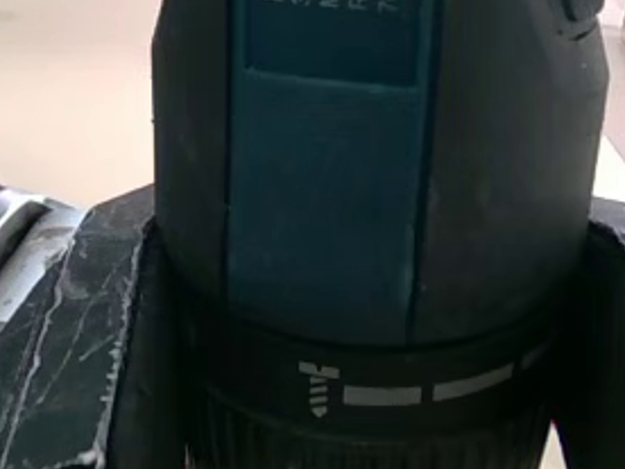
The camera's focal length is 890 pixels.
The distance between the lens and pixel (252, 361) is 0.077 meters.
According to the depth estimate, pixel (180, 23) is 0.066 meters from the camera.
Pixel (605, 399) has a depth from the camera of 0.078 meters.
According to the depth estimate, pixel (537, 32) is 0.063 meters from the camera.
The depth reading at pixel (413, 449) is 0.078 meters.
